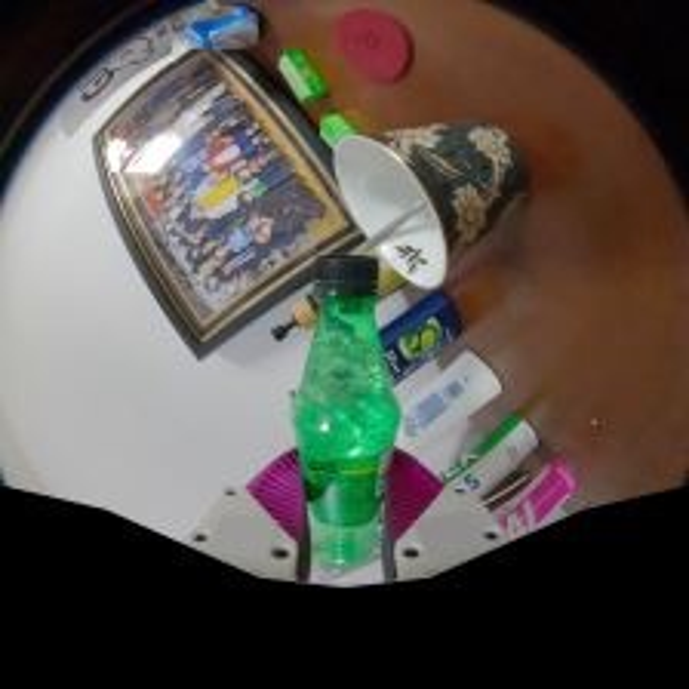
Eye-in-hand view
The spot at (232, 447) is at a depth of 51.4 cm.
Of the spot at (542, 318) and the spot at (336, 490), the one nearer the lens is the spot at (336, 490).
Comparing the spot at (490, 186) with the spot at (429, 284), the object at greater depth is the spot at (429, 284).
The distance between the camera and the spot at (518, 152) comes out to 10.0 cm.
